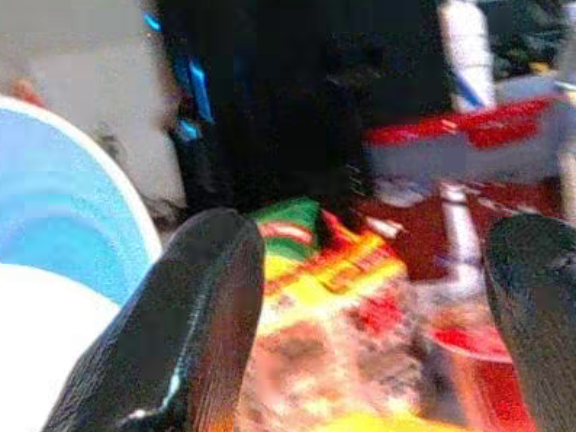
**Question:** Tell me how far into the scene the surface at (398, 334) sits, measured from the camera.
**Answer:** 439 mm

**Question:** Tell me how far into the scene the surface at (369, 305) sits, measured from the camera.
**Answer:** 427 mm

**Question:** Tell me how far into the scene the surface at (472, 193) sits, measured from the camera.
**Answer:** 462 mm

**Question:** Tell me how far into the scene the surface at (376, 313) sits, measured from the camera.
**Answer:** 430 mm

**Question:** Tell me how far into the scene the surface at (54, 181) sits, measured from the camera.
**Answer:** 313 mm

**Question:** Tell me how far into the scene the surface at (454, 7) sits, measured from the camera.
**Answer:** 622 mm

